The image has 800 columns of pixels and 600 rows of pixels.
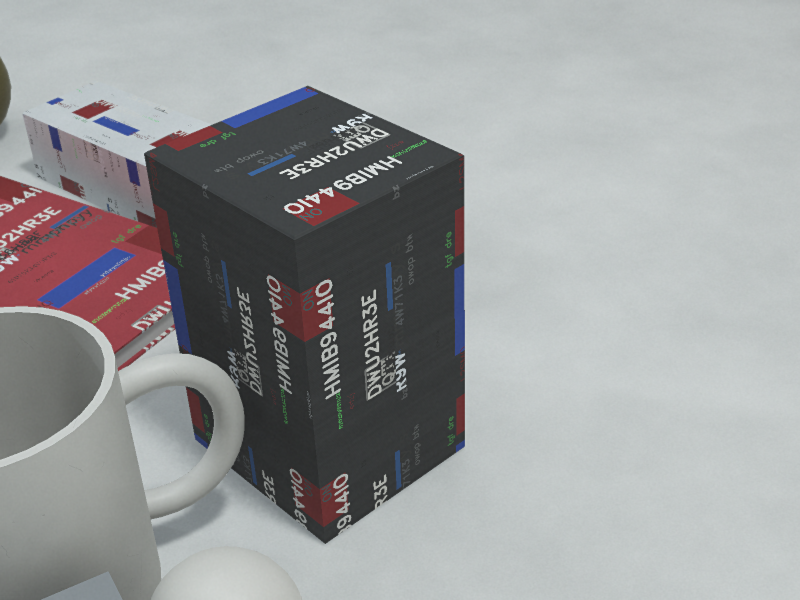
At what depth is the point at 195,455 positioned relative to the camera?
43.3 cm

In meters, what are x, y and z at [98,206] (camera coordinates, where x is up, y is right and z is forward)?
(0.047, -0.152, 0.587)

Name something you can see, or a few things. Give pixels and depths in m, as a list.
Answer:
- mug [90,464]: 0.323 m

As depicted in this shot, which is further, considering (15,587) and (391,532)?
(391,532)

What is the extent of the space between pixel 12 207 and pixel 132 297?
0.109 meters

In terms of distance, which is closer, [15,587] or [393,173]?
[15,587]

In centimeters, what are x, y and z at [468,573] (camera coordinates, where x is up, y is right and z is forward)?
(-8.9, 2.2, 38.1)

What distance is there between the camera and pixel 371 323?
14.28 inches

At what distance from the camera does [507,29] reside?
2.485ft

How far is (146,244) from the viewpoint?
53.5 cm

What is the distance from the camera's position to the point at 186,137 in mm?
376

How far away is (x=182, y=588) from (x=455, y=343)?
12.8 centimetres

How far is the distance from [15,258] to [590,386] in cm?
26.4

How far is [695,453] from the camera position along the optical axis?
0.424m

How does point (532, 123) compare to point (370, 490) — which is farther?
point (532, 123)

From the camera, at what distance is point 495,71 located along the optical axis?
0.704 metres

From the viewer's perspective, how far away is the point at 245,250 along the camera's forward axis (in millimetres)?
347

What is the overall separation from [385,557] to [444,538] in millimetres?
21
